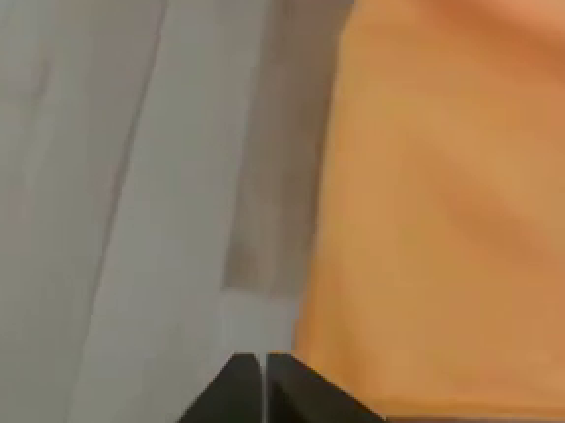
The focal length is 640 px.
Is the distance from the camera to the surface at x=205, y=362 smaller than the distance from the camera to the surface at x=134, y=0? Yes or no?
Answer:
yes
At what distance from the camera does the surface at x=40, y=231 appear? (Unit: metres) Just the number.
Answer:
0.233
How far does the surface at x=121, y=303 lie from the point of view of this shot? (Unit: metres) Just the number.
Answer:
0.220
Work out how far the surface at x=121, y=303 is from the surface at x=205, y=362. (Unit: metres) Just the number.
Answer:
0.037
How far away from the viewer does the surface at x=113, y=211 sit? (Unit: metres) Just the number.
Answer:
0.239
